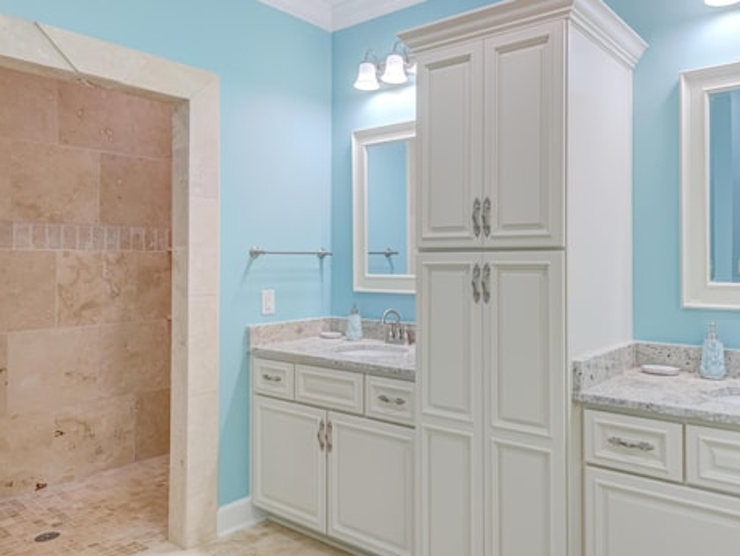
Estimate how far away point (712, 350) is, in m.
2.104
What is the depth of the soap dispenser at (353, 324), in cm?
310.8
